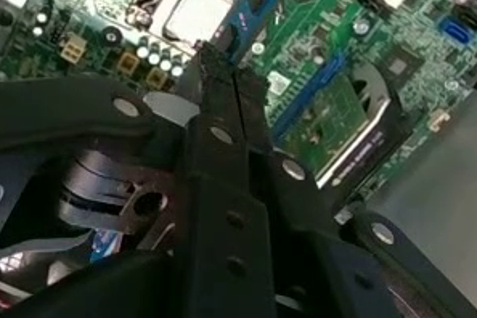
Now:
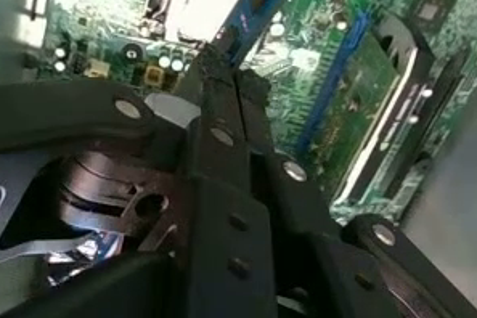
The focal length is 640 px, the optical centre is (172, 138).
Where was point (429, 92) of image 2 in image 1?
[382, 141]
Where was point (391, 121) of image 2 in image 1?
[349, 160]
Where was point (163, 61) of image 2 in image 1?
[141, 51]
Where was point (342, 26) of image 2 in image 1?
[319, 60]
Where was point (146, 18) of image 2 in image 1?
[136, 6]
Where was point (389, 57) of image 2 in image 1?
[360, 100]
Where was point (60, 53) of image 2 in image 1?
[41, 18]
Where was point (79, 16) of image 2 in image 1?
out of view
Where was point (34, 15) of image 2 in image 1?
out of view
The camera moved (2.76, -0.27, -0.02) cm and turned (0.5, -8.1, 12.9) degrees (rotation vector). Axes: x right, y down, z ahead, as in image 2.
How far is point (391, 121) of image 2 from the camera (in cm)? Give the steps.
Match in image 1: (349, 160)
Lens distortion: small
Corrected for the turn = (349, 160) rotated by (-0.5, 8.1, -12.9) degrees = (451, 114)
Disparity in x = 451 − 391 = 60 px
Pixels from centre = 451 − 172 = 279 px
Depth = (focal length × move right − pixels from centre × move ahead) ÷ disparity = (640 × 2.76 − 279 × (-0.02)) ÷ 60 = (1766.4 − (-5.58)) ÷ 60 = 1771.98 ÷ 60 = 29.5 cm
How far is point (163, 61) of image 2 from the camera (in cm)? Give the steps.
Match in image 1: (141, 51)
Lens distortion: small
Corrected for the turn = (141, 51) rotated by (-0.5, 8.1, -12.9) degrees = (213, 56)
Disparity in x = 213 − 163 = 50 px
Pixels from centre = 213 − 172 = 41 px
Depth = (focal length × move right − pixels from centre × move ahead) ÷ disparity = (640 × 2.76 − 41 × (-0.02)) ÷ 50 = (1766.4 − (-0.82)) ÷ 50 = 1767.22 ÷ 50 = 35.3 cm
